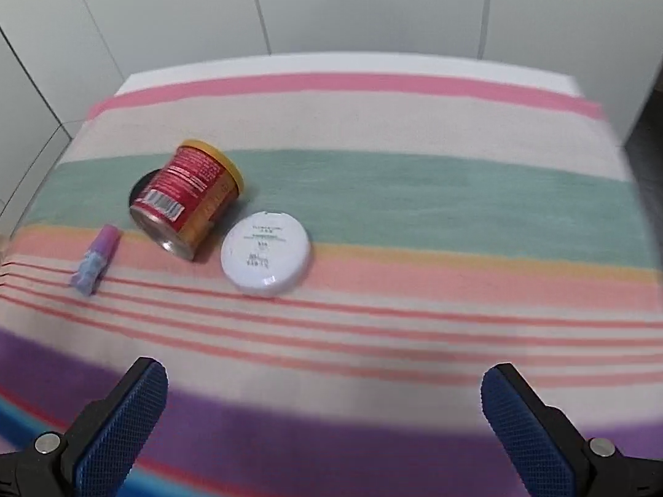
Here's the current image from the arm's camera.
> Supposing the image were spun a quarter turn twice, would the pink-and-blue small tube lie to the right or left of the white round compact?
Right.
> Cutting a strip off one side of this photo to lose the white round compact but keep the pink-and-blue small tube, which side should I cut, left or right?
Right.
